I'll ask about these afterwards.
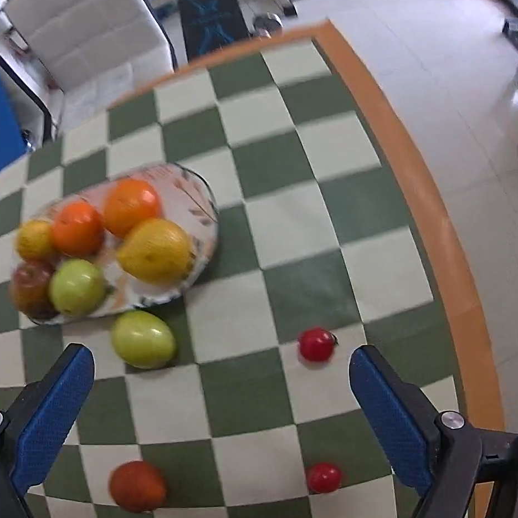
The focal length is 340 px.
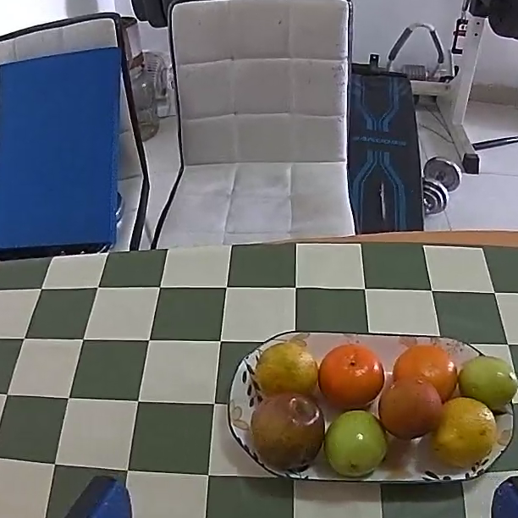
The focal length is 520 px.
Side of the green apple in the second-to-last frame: left.
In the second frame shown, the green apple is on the right.
